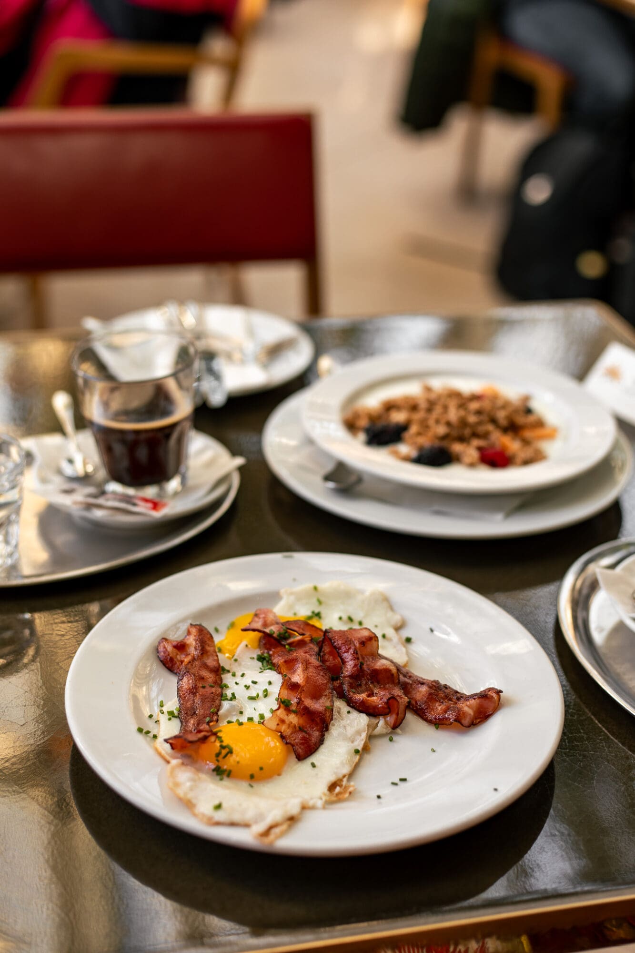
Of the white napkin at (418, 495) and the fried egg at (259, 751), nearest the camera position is the fried egg.
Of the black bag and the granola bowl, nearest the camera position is the granola bowl.
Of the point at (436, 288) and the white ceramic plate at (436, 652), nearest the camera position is the white ceramic plate at (436, 652).
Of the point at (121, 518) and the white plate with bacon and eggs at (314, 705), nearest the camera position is the white plate with bacon and eggs at (314, 705).
